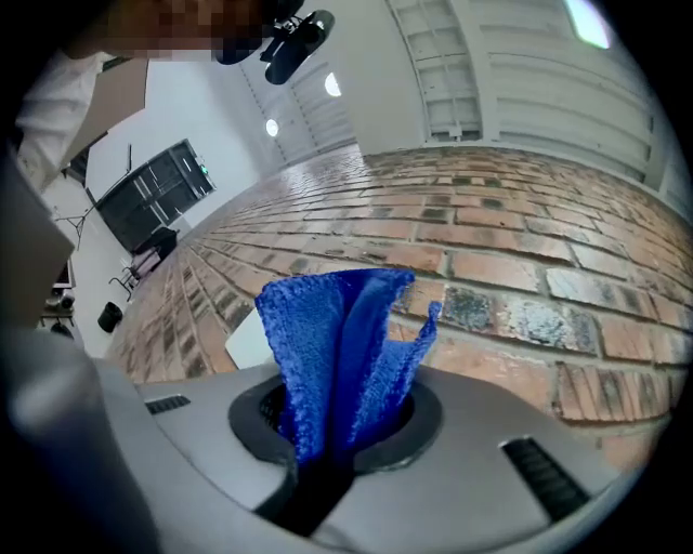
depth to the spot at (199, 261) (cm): 58.2
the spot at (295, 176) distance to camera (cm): 122.8
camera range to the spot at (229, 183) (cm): 322.2
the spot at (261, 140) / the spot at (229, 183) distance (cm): 143.7
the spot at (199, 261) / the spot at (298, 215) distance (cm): 53.4
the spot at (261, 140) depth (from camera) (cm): 327.8
